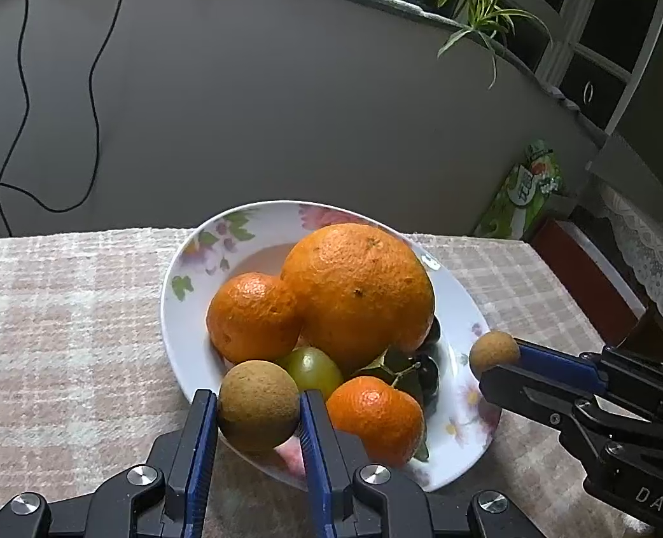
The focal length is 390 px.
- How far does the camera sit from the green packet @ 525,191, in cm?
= 78.8
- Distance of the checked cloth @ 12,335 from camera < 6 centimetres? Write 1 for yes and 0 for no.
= 0
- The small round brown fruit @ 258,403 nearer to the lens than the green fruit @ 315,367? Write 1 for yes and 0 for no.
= 1
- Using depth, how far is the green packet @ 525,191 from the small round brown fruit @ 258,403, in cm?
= 85.0
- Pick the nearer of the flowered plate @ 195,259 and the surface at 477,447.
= surface at 477,447
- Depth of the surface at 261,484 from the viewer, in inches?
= 5.5
